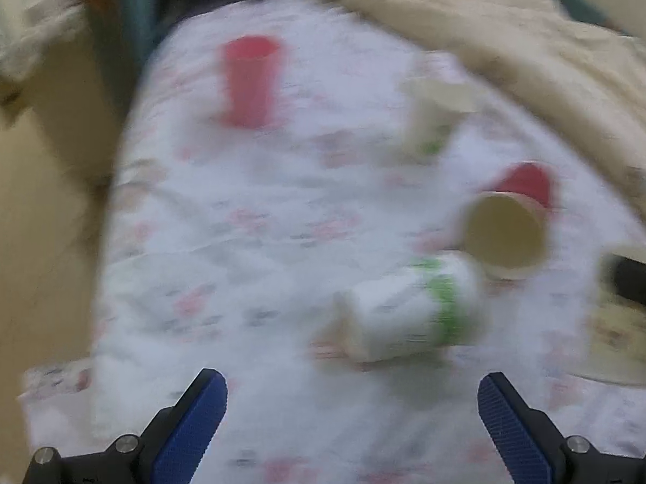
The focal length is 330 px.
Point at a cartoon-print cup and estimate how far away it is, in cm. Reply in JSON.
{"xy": [425, 306], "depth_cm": 19.9}
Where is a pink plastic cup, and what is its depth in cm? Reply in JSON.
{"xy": [251, 59], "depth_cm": 24.7}
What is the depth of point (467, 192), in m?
0.331
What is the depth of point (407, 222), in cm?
29.8
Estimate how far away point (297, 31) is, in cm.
43.3
